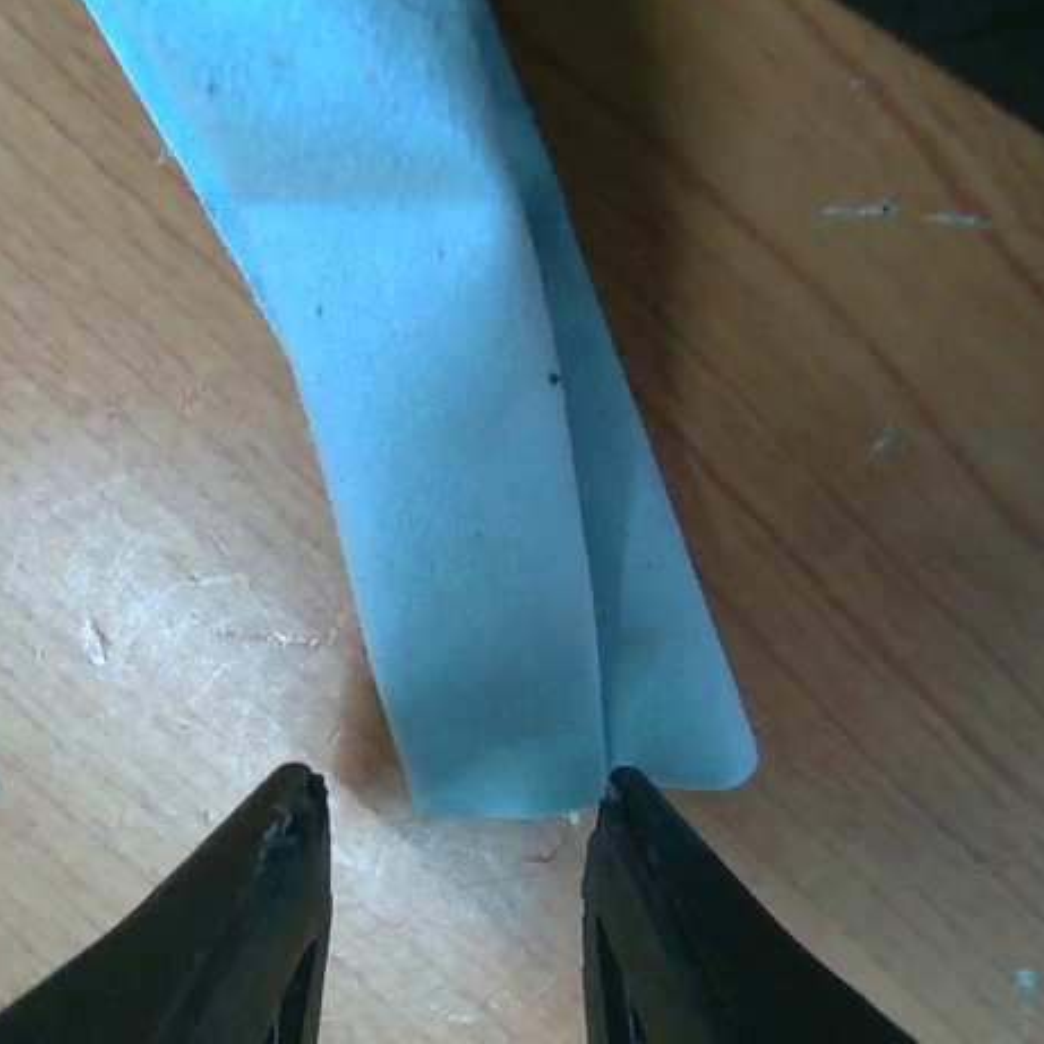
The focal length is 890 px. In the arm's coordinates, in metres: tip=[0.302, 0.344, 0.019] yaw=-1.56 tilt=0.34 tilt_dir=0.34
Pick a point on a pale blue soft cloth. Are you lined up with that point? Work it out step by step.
Pale blue soft cloth: at (336, 98)
Spot straight below the gripper: (465, 783)
Offset right in the picture ≈ -0.007 m
Offset up in the picture ≈ 0.067 m
Picture right, in the arm's axes = (cos(yaw), sin(yaw)) = (cos(-1.56), sin(-1.56)) = (0.011, -1.000)
Picture up, in the arm's axes = (-sin(yaw), cos(yaw)) = (1.000, 0.011)
Move = offset right · picture right + offset up · picture up = -0.007 · (0.011, -1.000) + 0.067 · (1.000, 0.011) = (0.067, 0.008) m
New position = tip + move = (0.302, 0.344) + (0.067, 0.008) = (0.369, 0.352) m
Distance to move = √(0.067² + 0.008²) = 0.067 m
Lined up (within 0.02 m)? 0.067 ≥ 0.02, so no
